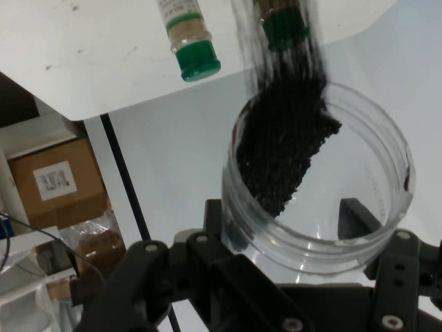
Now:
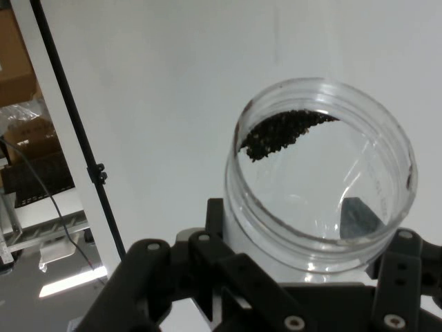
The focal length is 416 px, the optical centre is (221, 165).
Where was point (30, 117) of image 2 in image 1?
[100, 231]
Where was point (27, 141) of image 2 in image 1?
[94, 252]
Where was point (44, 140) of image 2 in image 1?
[110, 250]
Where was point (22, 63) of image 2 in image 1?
[95, 184]
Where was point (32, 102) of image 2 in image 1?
[103, 217]
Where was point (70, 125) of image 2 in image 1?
[137, 237]
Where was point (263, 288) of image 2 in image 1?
on the gripper
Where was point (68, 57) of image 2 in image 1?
[135, 175]
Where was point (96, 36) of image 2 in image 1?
[159, 155]
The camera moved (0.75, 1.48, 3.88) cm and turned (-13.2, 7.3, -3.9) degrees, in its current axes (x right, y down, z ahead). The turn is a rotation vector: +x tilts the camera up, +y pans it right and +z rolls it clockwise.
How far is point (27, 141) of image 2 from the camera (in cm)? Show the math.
In image 1: (94, 252)
Lens distortion: small
With the camera's turn undone = (94, 252) rotated by (13.2, -7.3, 3.9) degrees = (34, 146)
Disparity in x = 34 - 27 = 7 px, too small to triangulate
Depth by eye ≈ 159.8 cm
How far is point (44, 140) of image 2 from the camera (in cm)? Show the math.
In image 1: (110, 250)
Lens distortion: small
With the camera's turn undone = (110, 250) rotated by (13.2, -7.3, 3.9) degrees = (51, 145)
Disparity in x = 51 - 44 = 7 px, too small to triangulate
Depth by eye ≈ 162.4 cm
